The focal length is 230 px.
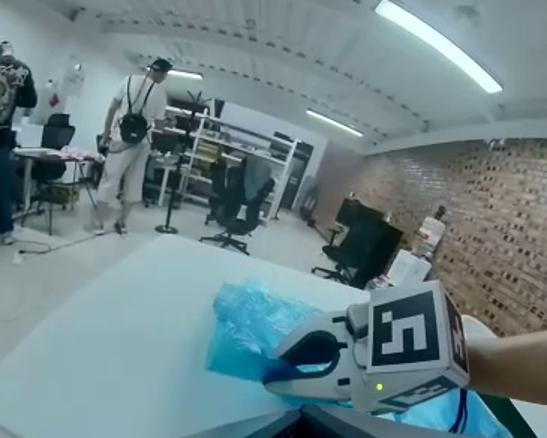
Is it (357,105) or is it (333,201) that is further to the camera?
(333,201)

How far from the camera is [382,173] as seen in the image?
4.001 m

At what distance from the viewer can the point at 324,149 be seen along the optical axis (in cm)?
541.5

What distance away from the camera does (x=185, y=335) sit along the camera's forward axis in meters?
0.289

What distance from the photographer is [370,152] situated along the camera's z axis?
4.745 metres

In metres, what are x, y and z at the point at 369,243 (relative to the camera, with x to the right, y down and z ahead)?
(1.188, 0.269, 2.657)

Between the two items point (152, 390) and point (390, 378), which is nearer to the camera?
point (390, 378)

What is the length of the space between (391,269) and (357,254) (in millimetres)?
504

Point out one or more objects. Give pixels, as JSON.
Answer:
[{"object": "bag", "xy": [248, 320]}]

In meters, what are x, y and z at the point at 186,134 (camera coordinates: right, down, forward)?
(-1.008, -1.023, 2.649)

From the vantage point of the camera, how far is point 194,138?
450.2cm

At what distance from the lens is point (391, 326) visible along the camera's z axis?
0.508 ft

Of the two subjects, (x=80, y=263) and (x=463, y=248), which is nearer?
(x=80, y=263)

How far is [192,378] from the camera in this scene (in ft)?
0.723

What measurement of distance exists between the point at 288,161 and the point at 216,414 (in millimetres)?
4627

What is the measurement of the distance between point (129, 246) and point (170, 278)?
1.950m

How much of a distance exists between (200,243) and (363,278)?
8.603 ft

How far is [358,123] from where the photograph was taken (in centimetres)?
443.5
